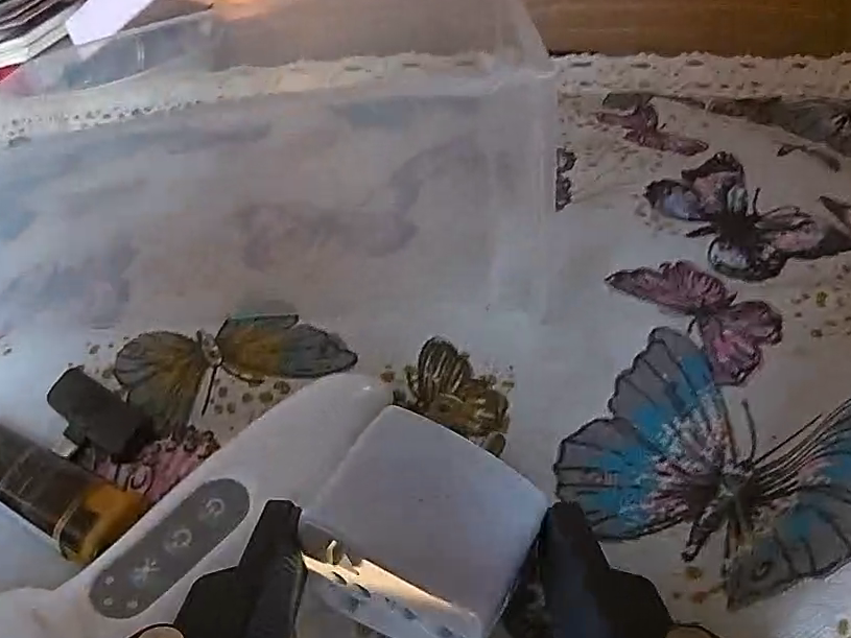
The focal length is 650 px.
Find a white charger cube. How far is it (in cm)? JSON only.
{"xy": [421, 532], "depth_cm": 10.1}
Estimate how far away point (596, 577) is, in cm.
9.0
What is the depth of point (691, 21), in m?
0.347
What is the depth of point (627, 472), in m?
0.143
